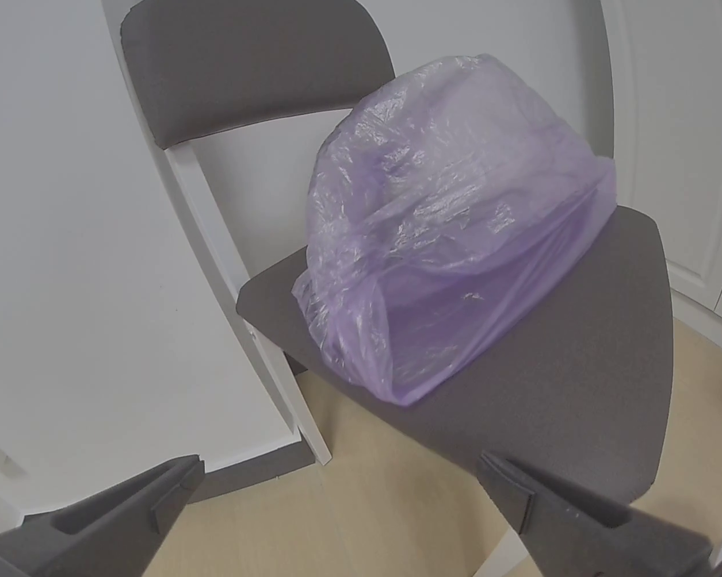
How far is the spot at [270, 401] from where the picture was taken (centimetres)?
approximately 46 cm
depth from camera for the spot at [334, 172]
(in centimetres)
approximately 20 cm
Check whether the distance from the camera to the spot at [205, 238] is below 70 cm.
yes
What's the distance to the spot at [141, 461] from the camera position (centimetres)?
approximately 41 cm
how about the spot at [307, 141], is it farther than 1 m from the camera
no
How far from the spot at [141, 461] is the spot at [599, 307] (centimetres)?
approximately 69 cm
